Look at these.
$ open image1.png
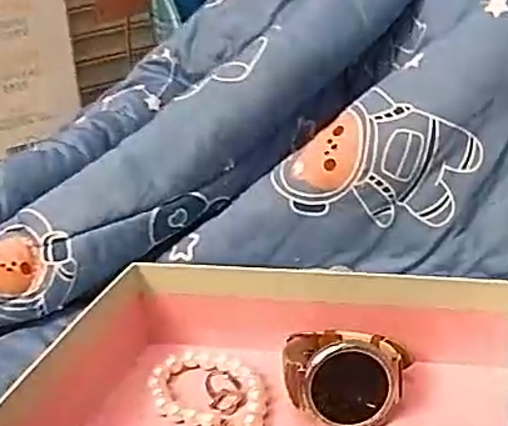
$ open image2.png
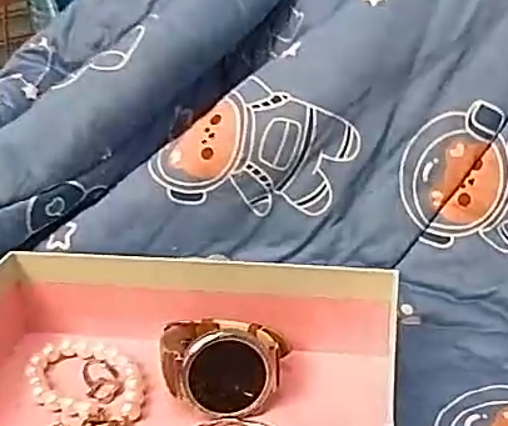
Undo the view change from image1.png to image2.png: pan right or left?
left
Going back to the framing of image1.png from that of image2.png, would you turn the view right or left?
left
